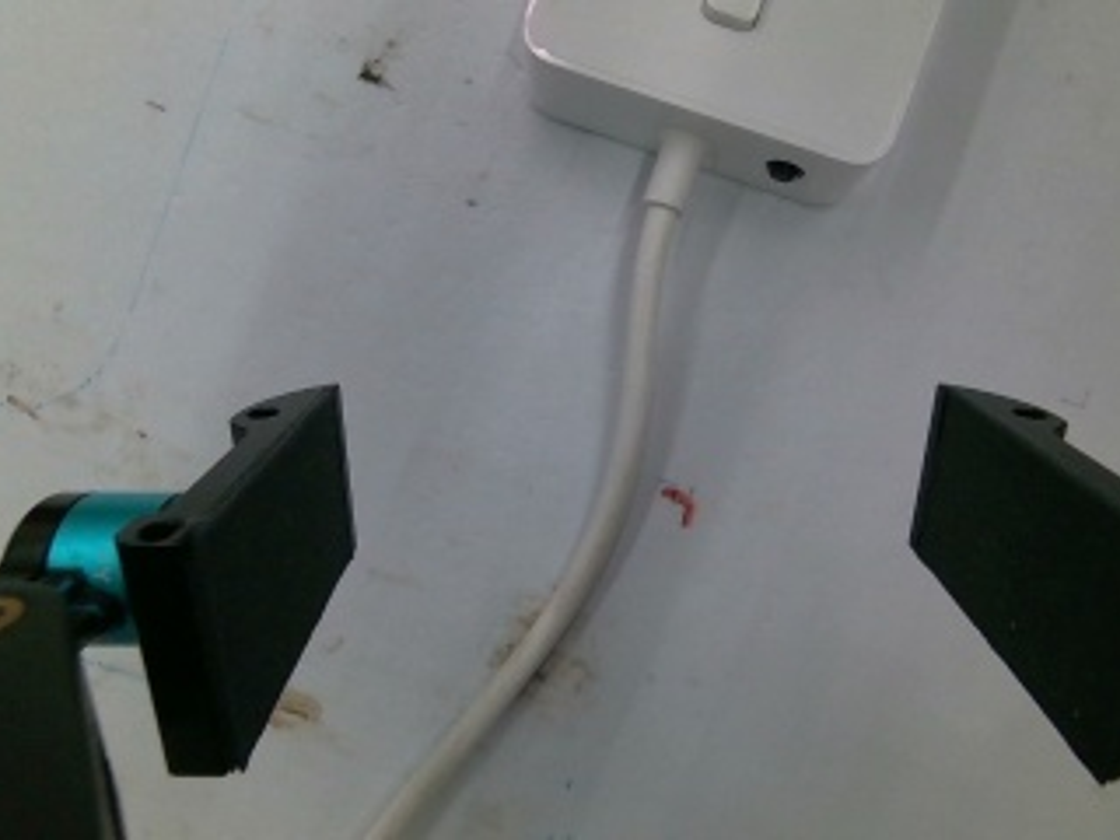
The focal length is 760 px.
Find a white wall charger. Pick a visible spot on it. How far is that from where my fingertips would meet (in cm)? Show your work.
Where the fingertips would meet: at (632, 470), depth ≈ 11.4 cm
White wall charger: at (782, 78), depth ≈ 16.5 cm
Forward = object depth - fingertip depth = 16.5 - 11.4 = 5.1 cm
Right of the fingertips ≈ 3.7 cm
Down from the fingertips ≈ -8.2 cm
Distance = sqrt(forward^2 + right^2 + down^2) = sqrt(5.1^2 + 3.7^2 + (-8.2)^2) = 10.3 cm
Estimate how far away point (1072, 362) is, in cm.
19.0
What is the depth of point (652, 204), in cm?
18.4
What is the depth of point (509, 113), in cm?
19.6
